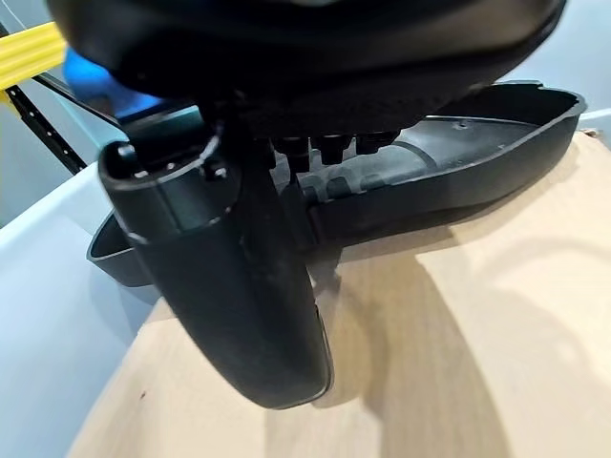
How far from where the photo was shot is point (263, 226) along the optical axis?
0.068 m

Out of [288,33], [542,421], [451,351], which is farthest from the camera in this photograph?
[451,351]

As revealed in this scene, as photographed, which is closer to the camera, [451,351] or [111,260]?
[451,351]

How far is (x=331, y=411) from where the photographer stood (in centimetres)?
10.8

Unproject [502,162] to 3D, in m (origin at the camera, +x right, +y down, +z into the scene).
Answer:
(0.090, -0.034, 0.132)

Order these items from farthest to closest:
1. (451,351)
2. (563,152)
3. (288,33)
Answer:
(563,152) > (451,351) > (288,33)

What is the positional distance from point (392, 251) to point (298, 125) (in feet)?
0.339

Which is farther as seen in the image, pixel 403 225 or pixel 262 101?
pixel 403 225

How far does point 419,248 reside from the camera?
14.9 cm

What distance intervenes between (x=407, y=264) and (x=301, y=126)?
0.100 m

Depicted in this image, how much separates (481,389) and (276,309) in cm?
7.6

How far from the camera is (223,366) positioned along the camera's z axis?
0.078m

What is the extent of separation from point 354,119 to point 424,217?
0.093 metres

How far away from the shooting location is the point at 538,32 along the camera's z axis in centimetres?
4.7

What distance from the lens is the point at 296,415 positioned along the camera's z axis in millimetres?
112

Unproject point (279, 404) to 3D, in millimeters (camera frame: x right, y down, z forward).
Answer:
(-8, 53, 91)

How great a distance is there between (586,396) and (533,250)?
0.062m

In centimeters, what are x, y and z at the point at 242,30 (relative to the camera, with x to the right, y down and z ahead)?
(-1.0, -3.2, 4.4)

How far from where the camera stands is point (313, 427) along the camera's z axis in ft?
0.350

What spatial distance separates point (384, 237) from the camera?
6.36 inches

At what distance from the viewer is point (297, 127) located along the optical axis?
0.233 feet

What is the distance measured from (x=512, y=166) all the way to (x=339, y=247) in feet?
0.307

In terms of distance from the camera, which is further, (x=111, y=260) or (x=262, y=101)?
(x=111, y=260)
